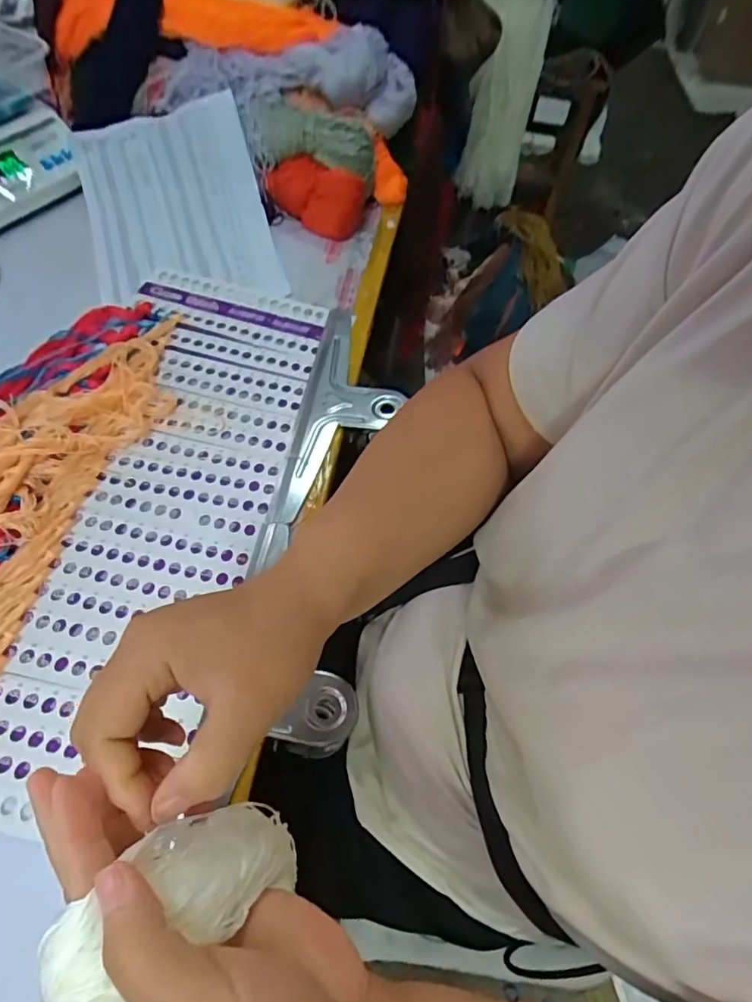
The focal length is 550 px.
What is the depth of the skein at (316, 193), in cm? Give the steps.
Edge pixels: (265, 178), (363, 216)
True size ≈ 13.0 cm
Size in pixels = sqrt((363 - 265)^2 + (216 - 178)^2) = 105 px
Depth = focal length * true size / size in pixels = 550 * 13.0 / 105 = 68.1 cm
